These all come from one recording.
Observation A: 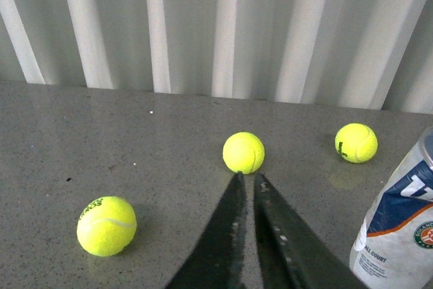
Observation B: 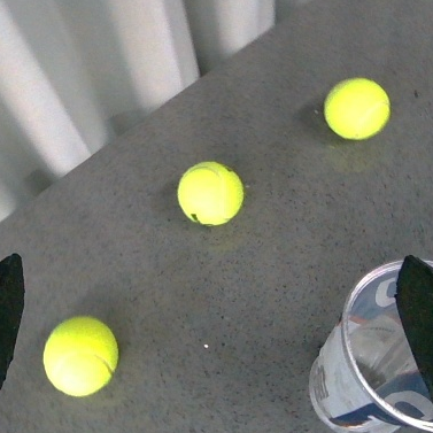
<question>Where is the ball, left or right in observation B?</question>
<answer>left</answer>
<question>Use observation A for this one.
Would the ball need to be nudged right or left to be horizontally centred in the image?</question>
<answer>right</answer>
